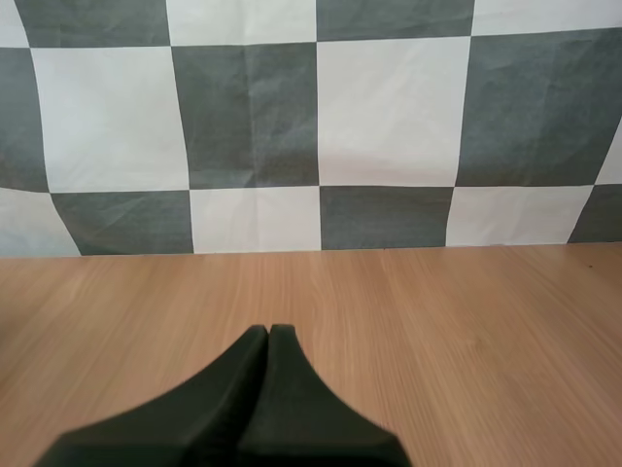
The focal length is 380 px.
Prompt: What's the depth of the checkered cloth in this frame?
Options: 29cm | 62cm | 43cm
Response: 43cm

